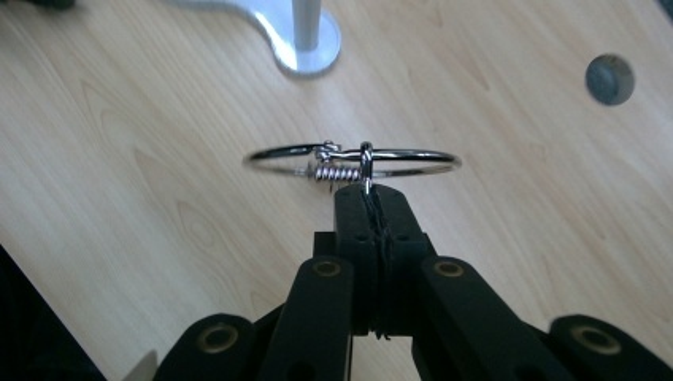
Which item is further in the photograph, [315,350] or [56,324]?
[56,324]

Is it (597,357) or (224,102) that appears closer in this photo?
(597,357)

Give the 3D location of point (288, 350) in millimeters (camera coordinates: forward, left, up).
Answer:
(51, 7, -24)

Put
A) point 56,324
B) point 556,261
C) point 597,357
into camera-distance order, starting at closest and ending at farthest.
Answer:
point 597,357, point 56,324, point 556,261

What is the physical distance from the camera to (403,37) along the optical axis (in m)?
0.306

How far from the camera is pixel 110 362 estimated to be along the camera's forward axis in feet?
0.909

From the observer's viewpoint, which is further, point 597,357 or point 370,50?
point 370,50

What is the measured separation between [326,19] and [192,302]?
0.860 feet

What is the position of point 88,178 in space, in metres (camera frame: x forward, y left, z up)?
(0.280, 0.203, 0.009)

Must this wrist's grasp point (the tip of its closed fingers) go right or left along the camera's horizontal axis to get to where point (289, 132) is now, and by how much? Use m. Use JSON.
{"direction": "left", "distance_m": 0.048}

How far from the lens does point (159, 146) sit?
28.6cm

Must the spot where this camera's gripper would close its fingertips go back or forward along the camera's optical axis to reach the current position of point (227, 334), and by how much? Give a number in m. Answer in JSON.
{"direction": "back", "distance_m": 0.055}

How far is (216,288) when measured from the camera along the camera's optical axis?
0.285m

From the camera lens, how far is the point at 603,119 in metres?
0.320

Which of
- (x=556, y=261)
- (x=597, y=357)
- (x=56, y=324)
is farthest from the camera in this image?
(x=556, y=261)

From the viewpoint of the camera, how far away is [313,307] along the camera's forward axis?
0.060m

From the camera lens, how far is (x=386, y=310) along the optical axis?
80mm

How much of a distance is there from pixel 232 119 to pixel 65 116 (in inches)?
5.30

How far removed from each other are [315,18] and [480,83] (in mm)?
161

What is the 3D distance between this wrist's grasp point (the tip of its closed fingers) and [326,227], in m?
0.186

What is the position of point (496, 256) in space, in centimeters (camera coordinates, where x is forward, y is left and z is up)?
(30.8, -14.3, -5.9)

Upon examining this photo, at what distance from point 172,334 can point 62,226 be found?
125 millimetres

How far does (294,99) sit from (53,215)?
21.8cm

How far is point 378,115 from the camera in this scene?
0.991 ft

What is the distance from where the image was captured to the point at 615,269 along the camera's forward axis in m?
0.318

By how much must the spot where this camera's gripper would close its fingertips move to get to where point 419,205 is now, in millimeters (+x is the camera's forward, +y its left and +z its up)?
(191, -65, -7)

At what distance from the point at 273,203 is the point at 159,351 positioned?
5.99 inches
